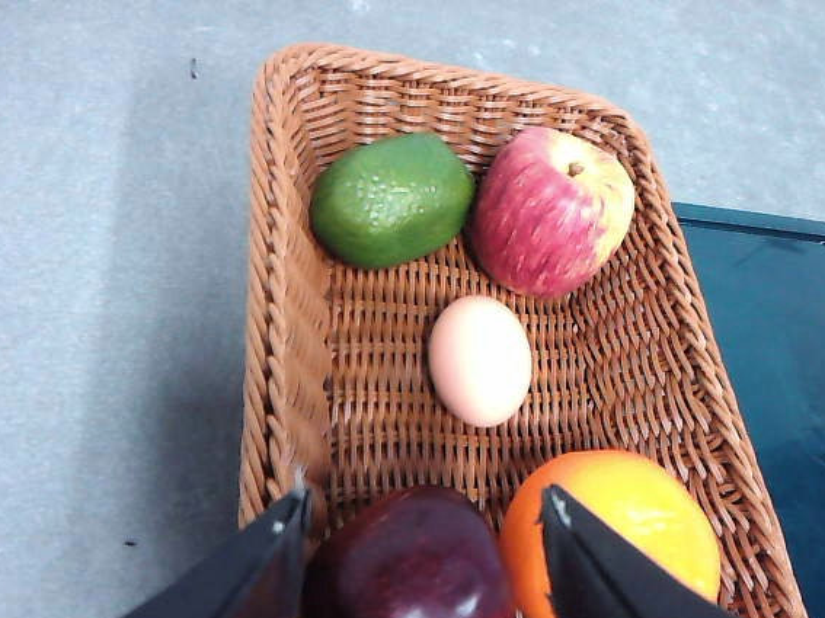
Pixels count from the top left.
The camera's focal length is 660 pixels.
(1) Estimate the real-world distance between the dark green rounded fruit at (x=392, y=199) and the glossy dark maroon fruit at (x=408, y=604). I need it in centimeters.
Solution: 16.1 cm
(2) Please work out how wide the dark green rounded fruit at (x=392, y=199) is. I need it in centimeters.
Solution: 5.2 cm
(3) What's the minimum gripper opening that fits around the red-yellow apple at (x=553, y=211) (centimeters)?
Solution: 6.7 cm
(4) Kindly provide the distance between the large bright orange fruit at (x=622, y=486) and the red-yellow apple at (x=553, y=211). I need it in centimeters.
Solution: 11.8 cm
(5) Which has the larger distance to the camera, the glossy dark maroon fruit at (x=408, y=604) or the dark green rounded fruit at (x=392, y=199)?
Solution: the dark green rounded fruit
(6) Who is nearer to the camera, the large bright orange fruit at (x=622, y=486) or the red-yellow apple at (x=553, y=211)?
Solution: the large bright orange fruit
